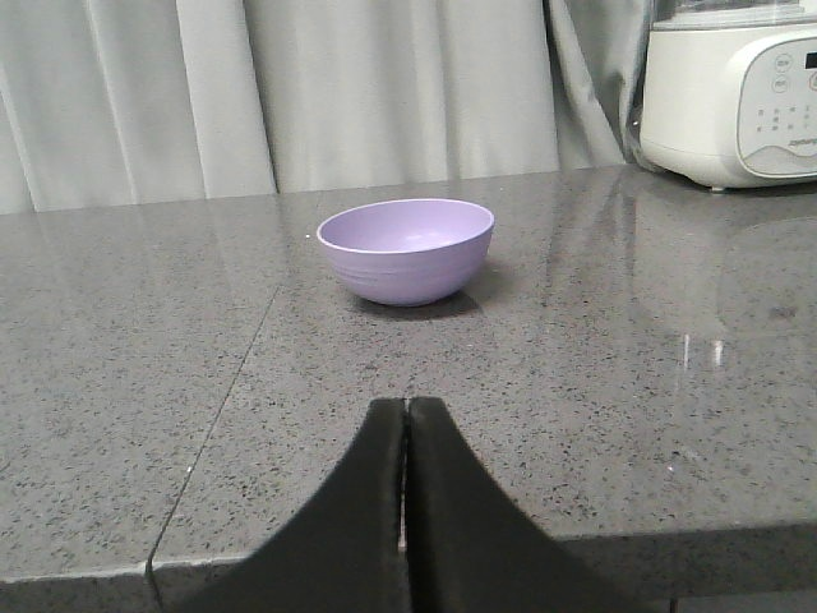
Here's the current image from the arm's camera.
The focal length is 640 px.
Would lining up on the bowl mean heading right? Nope.
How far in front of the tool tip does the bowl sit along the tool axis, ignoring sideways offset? Approximately 41.2cm.
